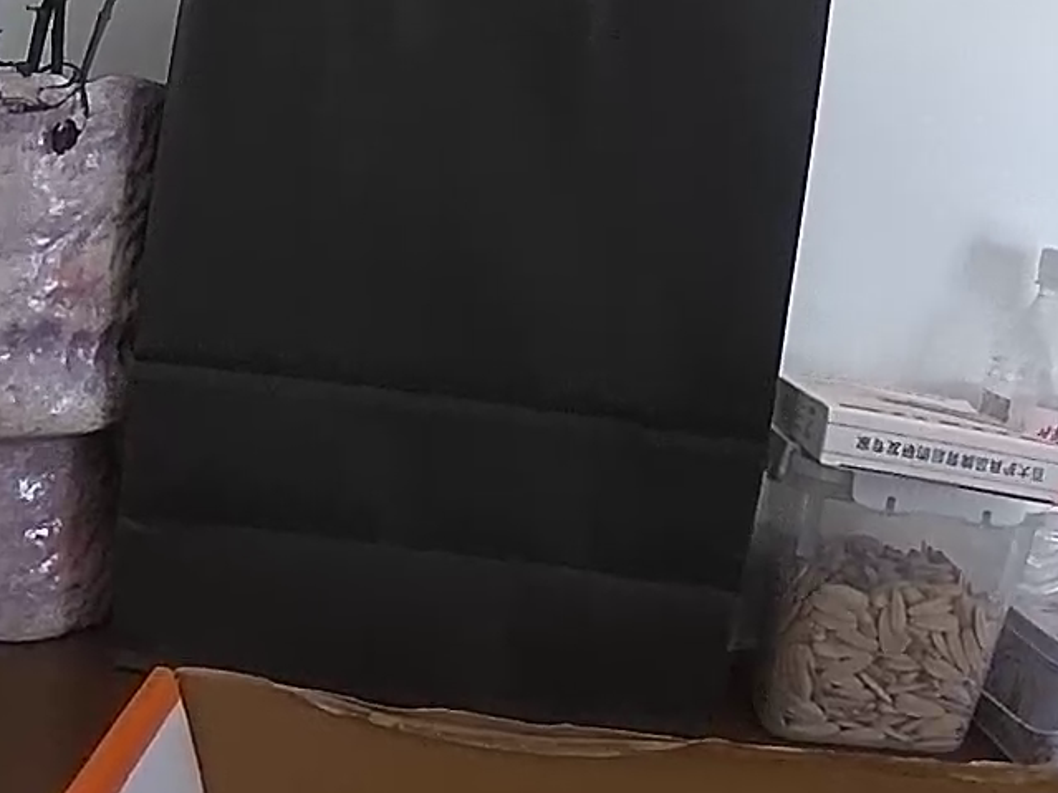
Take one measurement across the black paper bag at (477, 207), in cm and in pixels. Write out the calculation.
Real span ≈ 24.8 cm
Endpoints: (159, 160), (793, 255)
Span in pixels = √((793 - 159)² + (255 - 160)²) = 641 px
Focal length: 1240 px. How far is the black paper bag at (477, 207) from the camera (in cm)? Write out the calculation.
Distance from the camera = focal length · real span / span in pixels = 1240 · 24.8 / 641 = 48.0 cm
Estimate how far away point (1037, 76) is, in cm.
54.5
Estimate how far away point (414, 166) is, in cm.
45.5
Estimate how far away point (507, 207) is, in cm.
45.8
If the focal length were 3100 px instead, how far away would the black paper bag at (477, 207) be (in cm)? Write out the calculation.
Distance from the camera = focal length · real span / span in pixels = 3100 · 24.8 / 641 = 119.9 cm
